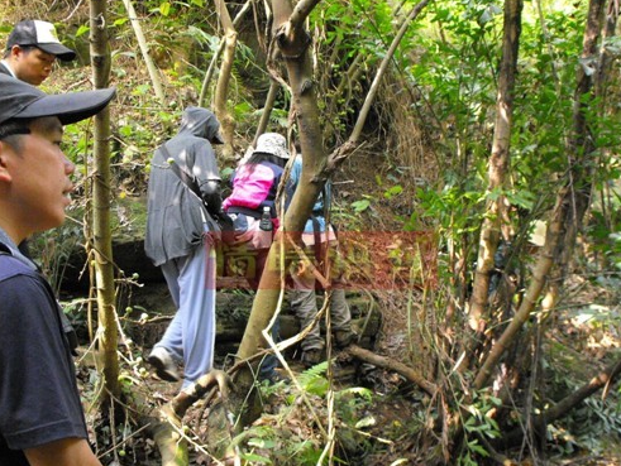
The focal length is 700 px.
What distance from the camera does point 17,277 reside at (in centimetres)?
141

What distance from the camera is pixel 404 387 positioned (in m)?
6.22

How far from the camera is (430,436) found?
5.12 metres

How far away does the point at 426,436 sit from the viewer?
514cm

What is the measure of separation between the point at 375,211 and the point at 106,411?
16.1 ft

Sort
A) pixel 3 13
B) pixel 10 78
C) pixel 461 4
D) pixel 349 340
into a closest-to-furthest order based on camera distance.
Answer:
pixel 10 78, pixel 461 4, pixel 349 340, pixel 3 13

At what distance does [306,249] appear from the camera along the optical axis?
4516 millimetres

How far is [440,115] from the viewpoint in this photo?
205 inches

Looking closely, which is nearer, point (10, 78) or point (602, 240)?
point (10, 78)

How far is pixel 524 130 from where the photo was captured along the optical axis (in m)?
5.06

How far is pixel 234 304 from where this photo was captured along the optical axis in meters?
6.49

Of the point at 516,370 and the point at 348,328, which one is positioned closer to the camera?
the point at 516,370

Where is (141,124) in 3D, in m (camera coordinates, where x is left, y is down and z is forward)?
(1.79, -1.15, 7.51)

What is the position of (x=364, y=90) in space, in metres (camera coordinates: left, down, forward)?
(-0.71, -1.87, 9.30)

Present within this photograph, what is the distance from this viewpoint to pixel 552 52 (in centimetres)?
481

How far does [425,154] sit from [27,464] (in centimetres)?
518

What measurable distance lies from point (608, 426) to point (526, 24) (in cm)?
338

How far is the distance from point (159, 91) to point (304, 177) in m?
4.43

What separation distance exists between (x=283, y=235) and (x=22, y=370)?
2.47m

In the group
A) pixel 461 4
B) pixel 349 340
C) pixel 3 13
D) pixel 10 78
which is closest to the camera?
pixel 10 78

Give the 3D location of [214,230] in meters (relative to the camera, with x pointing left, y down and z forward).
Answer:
(0.70, -0.02, 5.14)

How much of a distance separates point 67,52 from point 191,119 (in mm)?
1281

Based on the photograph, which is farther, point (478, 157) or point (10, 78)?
point (478, 157)
